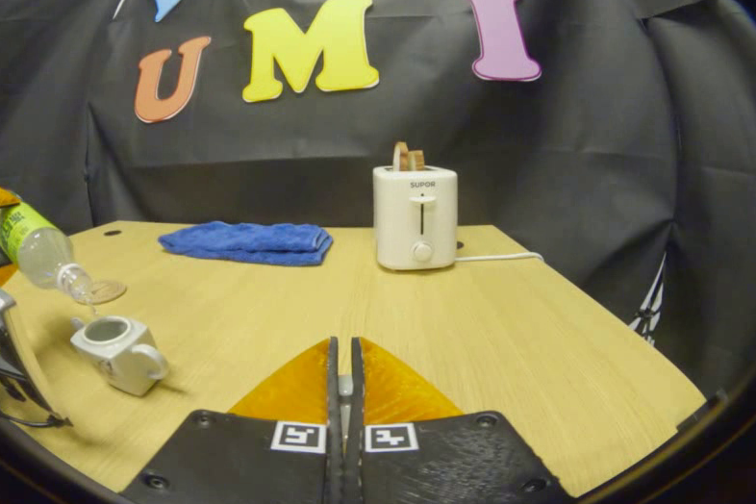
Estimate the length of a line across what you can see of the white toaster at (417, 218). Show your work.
Real size ≈ 12.4 cm
Edge pixels: (374, 218), (457, 218)
Size in the image = 457 − 374 = 83 px
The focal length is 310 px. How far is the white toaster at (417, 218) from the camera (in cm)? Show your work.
Depth = focal length × real size / size in the image = 310 × 12.4 / 83 = 46.3 cm
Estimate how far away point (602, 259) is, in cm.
52.9
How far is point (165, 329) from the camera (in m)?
0.28
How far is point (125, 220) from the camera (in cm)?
87.4
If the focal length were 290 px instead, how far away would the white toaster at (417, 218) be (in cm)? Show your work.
Depth = focal length × real size / size in the image = 290 × 12.4 / 83 = 43.3 cm
